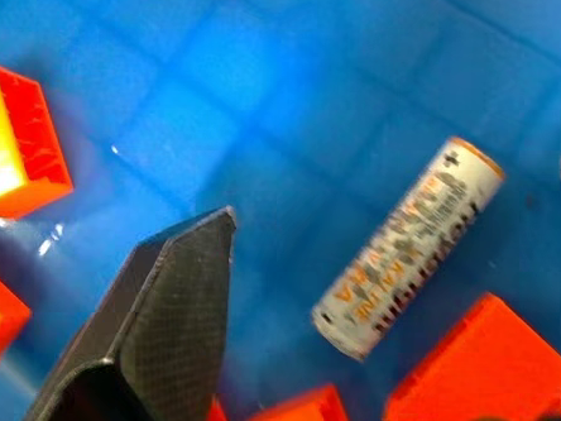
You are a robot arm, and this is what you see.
**Question:** How far from the camera would you say the battery at pixel column 406, row 247 is?
**Answer:** Somewhere near 10.3cm.

**Question:** From the image, estimate how long the battery at pixel column 406, row 247 really is.
**Answer:** 5.0cm.

**Question:** Width of the battery at pixel column 406, row 247 please.
**Answer:** Maybe 1.4cm.

